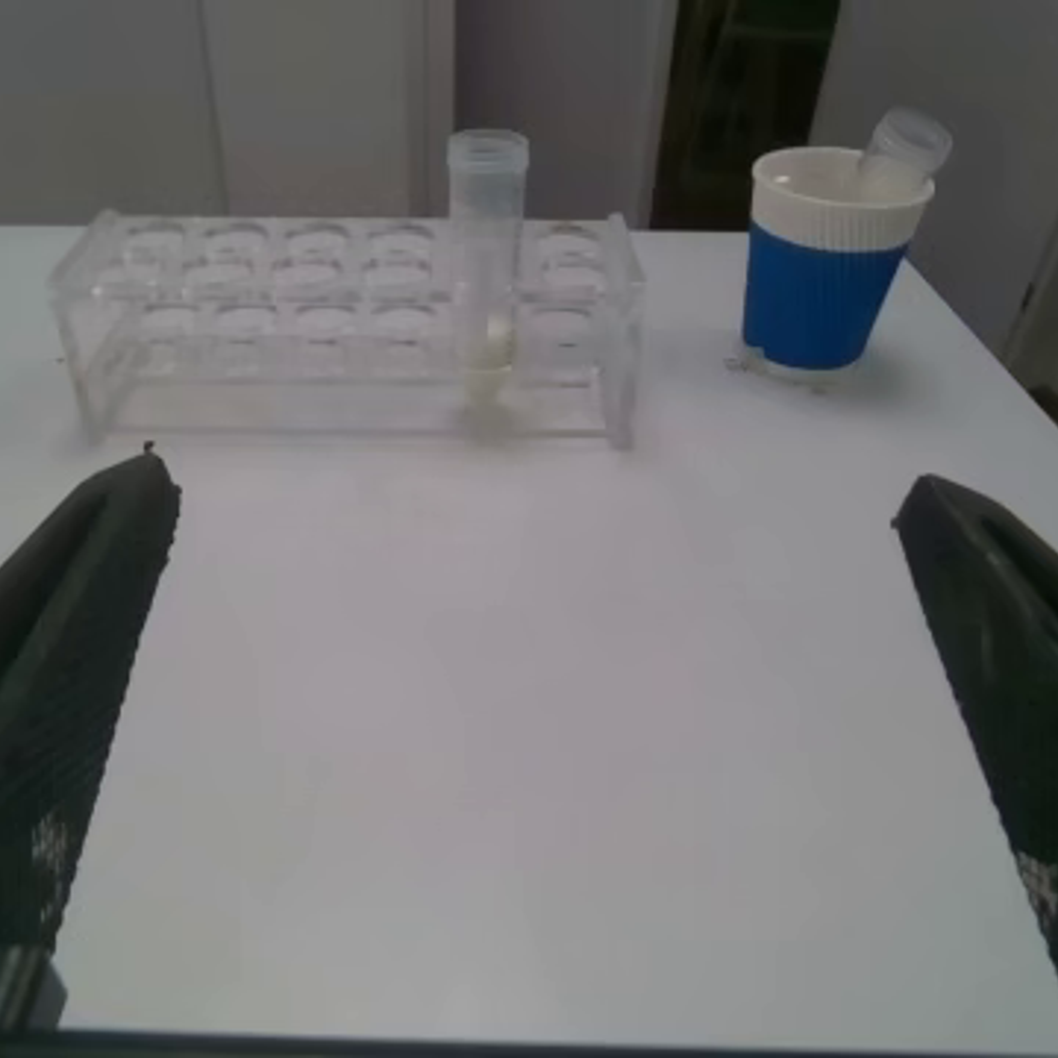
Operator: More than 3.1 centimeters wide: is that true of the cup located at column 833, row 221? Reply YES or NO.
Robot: YES
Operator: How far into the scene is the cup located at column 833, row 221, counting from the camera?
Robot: 40.2 centimeters
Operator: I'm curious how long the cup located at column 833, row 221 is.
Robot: 11.0 centimeters
